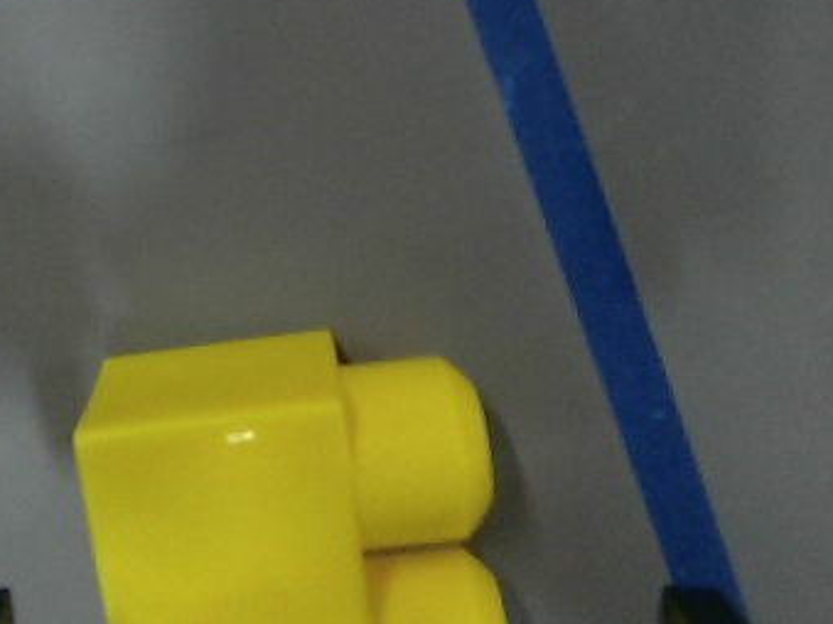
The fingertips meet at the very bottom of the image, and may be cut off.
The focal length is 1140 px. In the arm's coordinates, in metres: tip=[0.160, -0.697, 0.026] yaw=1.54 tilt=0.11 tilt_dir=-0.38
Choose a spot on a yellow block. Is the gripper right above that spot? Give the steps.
Yellow block: at (249, 595)
Going straight down, the gripper lands at: (342, 610)
Offset right in the image: about -0.013 m
Offset up in the image: about 0.006 m
Image right, in the arm's axes = (cos(yaw), sin(yaw)) = (cos(1.54), sin(1.54)) = (0.031, 1.000)
Image up, in the arm's axes = (-sin(yaw), cos(yaw)) = (-1.000, 0.031)
Move = offset right * image right + offset up * image up = -0.013 * (0.031, 1.000) + 0.006 * (-1.000, 0.031) = (-0.006, -0.013) m
Target = tip + move = (0.160, -0.697) + (-0.006, -0.013) = (0.154, -0.710) m
Length of the move = sqrt((-0.006)^2 + (-0.013)^2) = 0.014 m
Lined up (within 0.02 m)? 0.014 < 0.02, so yes
